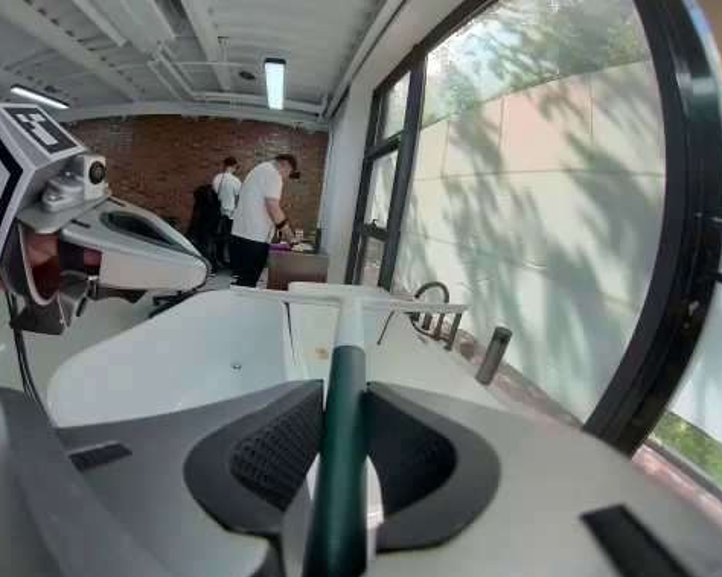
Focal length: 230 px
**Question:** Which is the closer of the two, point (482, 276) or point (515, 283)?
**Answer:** point (515, 283)

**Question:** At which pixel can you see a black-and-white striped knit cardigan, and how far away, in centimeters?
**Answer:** I'd need a view that shows the black-and-white striped knit cardigan, and this one doesn't.

